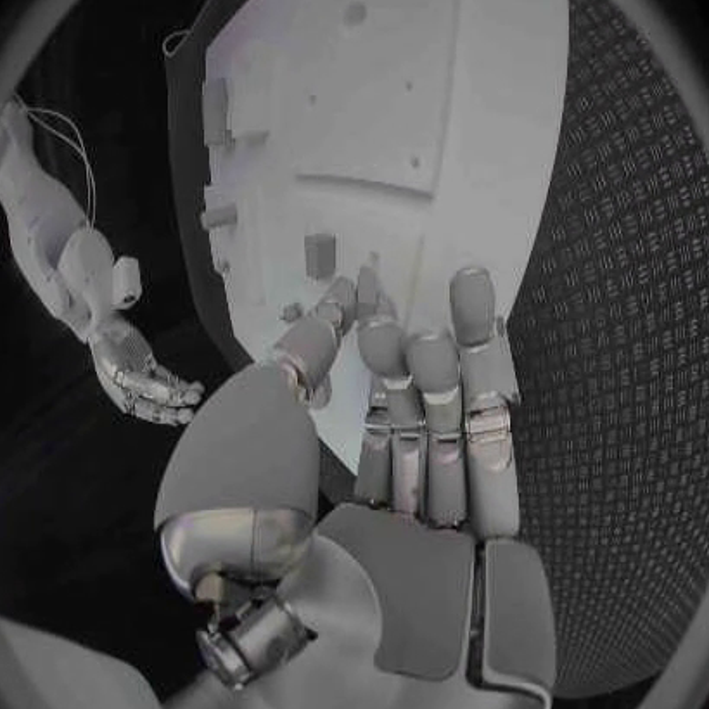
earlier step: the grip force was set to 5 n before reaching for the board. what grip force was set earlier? the grip force was set to 5 n.
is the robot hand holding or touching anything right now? its thumb and index finger look to be pinching a small piece just above the pale board.
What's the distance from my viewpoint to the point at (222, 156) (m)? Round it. 0.23 m
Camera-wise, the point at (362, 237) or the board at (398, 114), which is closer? the board at (398, 114)
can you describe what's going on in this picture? a grey robot hand with jointed fingers is reaching over a pale board that has some small blocks and raised parts on it. another robot arm and hand is off to the left against a dark background, and there's a dark textured surface on the right. the whole image looks nearly black and white.
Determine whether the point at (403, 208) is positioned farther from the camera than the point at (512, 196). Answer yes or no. yes
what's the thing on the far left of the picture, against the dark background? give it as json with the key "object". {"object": "robot arm with a hand"}
